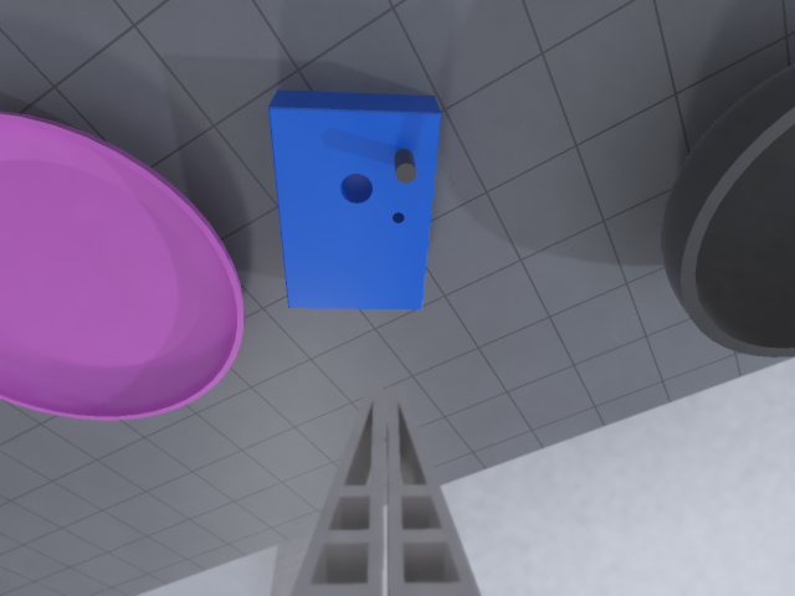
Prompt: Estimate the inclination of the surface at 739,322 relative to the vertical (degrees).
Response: 9

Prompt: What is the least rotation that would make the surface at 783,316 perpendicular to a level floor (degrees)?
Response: 14

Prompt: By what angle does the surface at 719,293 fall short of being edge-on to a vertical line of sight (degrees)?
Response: 29

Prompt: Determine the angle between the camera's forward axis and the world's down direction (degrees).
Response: 36

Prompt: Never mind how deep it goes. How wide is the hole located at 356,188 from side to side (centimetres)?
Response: 1

